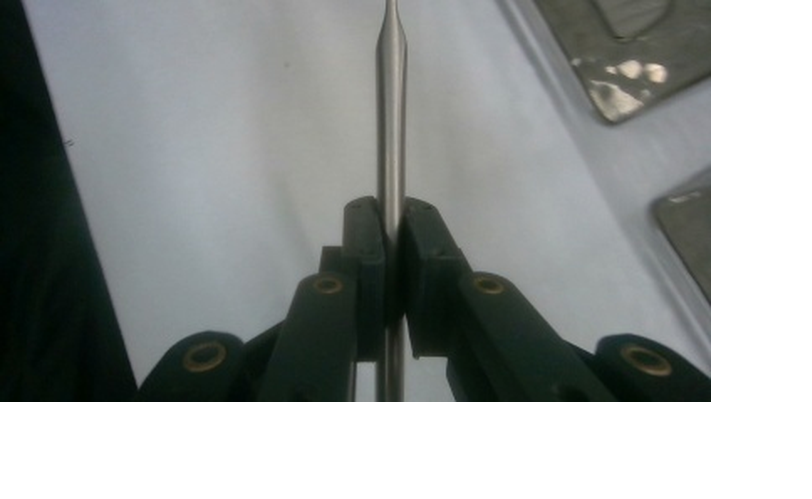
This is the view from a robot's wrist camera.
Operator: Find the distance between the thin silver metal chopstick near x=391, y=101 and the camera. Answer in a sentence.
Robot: The camera sees the thin silver metal chopstick near x=391, y=101 at a depth of 8.4 cm.
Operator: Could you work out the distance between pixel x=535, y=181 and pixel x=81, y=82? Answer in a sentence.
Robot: The segment joining pixel x=535, y=181 and pixel x=81, y=82 has a length of 23.0 cm.
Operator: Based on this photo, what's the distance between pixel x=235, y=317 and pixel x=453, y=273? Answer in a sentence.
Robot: The straight-line distance between pixel x=235, y=317 and pixel x=453, y=273 is 11.5 cm.
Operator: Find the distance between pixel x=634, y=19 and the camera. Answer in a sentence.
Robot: The estimated depth of pixel x=634, y=19 from the camera is 17.5 cm.
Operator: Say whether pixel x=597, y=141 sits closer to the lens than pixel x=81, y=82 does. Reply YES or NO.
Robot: NO.
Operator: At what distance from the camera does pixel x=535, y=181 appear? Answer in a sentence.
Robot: The camera's distance to pixel x=535, y=181 comes out to 19.7 cm.
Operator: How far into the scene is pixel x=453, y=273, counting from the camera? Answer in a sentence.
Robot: The distance between the lens and pixel x=453, y=273 is 7.3 cm.
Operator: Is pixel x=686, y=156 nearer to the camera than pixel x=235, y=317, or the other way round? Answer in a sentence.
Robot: Weighing pixel x=235, y=317 against pixel x=686, y=156 for camera distance, the nearer is pixel x=235, y=317.
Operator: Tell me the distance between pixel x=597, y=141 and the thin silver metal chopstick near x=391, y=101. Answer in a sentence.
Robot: Between pixel x=597, y=141 and the thin silver metal chopstick near x=391, y=101, the distance is 18.3 cm.
